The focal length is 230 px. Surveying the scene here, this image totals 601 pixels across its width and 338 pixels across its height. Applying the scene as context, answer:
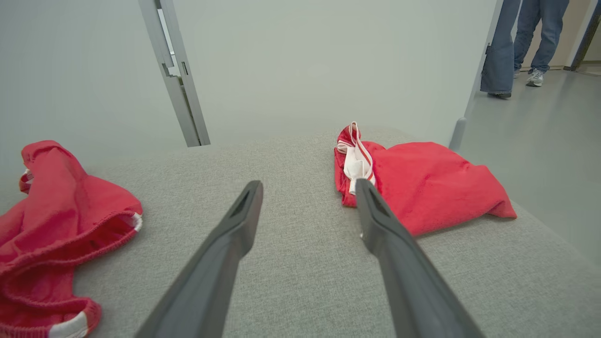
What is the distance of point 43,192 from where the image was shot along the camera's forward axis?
0.840 ft

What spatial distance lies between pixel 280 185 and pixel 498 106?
2624mm

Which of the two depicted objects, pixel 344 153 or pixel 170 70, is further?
pixel 170 70

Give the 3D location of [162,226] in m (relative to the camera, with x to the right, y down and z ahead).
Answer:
(-0.161, 0.068, 0.269)

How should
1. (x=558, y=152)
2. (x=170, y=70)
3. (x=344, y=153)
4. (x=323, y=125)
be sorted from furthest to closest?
1. (x=558, y=152)
2. (x=323, y=125)
3. (x=170, y=70)
4. (x=344, y=153)

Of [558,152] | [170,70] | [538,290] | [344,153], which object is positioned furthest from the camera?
[558,152]

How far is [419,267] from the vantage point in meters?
0.066

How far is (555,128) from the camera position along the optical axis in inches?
65.20

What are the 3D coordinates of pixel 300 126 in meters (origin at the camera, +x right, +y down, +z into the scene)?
(0.000, -0.145, 0.812)

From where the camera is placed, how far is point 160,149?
0.766 meters

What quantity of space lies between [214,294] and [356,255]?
0.196 meters

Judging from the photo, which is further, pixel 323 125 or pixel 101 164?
pixel 323 125

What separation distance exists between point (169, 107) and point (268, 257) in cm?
66.3

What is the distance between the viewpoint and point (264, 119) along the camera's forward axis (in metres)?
0.777

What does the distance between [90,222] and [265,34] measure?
616 millimetres

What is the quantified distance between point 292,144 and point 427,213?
0.880 ft

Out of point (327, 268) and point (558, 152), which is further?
point (558, 152)

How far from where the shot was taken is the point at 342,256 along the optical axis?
0.232 m

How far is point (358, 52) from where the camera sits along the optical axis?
0.725m

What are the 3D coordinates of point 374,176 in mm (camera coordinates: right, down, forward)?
(91, 11, 287)

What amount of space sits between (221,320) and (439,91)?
3.254ft

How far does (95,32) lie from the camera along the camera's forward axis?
580 millimetres

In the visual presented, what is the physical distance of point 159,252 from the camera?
239 millimetres
